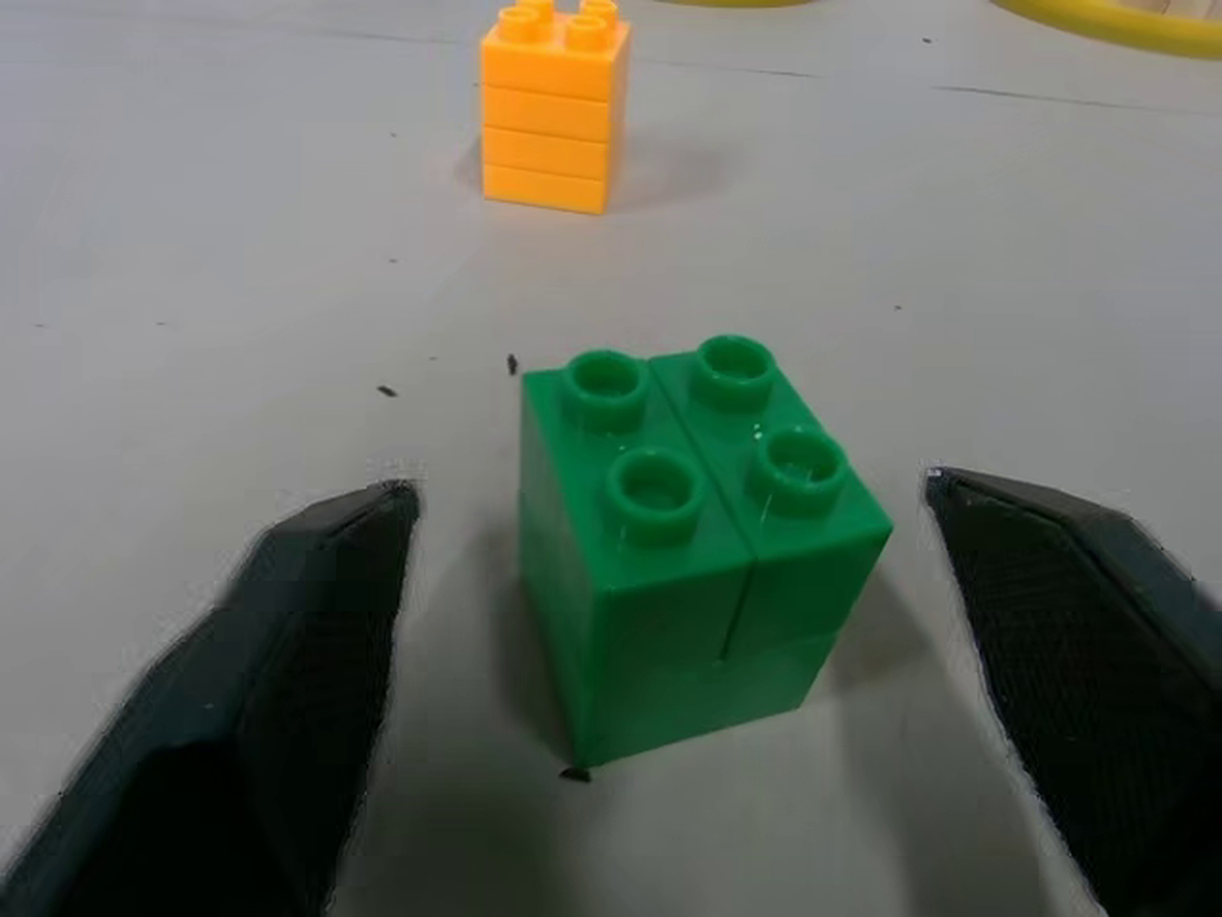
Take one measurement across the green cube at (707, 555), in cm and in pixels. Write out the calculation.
Actual size ≈ 5.1 cm
Opposite edges: (659, 355), (748, 721)
Apparent size = sqrt((748 - 659)^2 + (721 - 355)^2) = 377 px
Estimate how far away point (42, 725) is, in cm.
9.4
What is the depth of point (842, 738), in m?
0.102
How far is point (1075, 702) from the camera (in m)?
0.070
